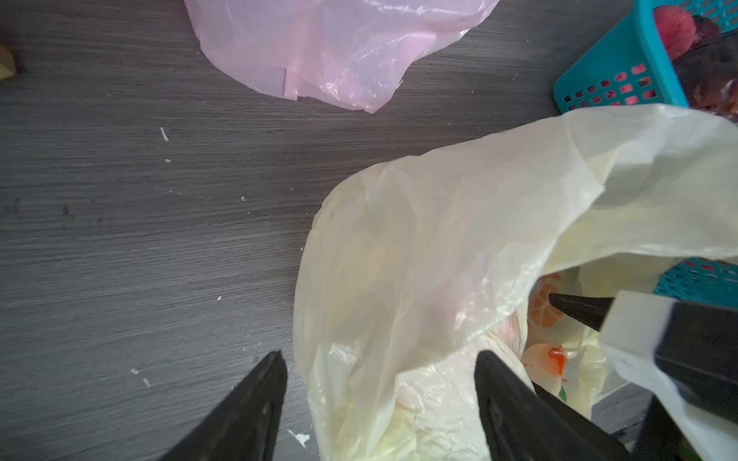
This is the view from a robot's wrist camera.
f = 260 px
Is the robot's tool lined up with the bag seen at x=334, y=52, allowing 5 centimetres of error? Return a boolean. false
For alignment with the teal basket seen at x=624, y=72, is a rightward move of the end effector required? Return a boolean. true
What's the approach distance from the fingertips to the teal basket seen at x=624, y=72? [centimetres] 18.3 centimetres
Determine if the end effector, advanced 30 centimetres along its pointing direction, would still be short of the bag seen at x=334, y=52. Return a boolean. false
